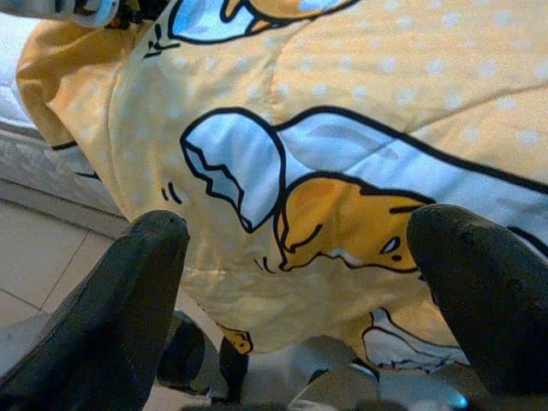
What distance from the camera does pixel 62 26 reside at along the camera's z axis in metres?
0.334

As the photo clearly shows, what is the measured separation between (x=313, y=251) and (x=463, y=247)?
0.247 metres

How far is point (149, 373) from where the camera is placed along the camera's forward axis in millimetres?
75

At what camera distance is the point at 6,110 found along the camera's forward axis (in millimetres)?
471

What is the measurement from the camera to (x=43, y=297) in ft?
3.175

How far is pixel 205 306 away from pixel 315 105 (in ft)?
1.001

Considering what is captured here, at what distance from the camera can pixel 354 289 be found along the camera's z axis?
0.377 metres

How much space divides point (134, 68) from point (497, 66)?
0.299 metres

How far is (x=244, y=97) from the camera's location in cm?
28.5

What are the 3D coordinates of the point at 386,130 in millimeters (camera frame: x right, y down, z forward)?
(77, -51, 237)

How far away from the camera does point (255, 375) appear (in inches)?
27.63

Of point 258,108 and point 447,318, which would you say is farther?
point 258,108

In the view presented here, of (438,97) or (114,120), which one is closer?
(438,97)

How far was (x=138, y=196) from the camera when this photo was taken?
14.20 inches

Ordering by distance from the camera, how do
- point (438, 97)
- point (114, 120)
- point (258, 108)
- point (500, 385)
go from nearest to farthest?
point (500, 385), point (438, 97), point (258, 108), point (114, 120)

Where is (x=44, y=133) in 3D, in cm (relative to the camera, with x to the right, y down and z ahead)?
(-24.7, -7.8, 37.1)

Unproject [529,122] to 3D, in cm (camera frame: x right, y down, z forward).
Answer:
(14.7, -4.8, 19.9)

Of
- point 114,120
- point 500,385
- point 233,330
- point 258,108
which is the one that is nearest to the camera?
point 500,385

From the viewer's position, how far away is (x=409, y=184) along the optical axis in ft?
0.779

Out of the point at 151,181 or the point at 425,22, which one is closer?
the point at 425,22

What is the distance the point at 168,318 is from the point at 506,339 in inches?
2.90

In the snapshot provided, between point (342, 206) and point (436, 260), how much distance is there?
182mm

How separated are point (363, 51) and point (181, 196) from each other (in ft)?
0.683
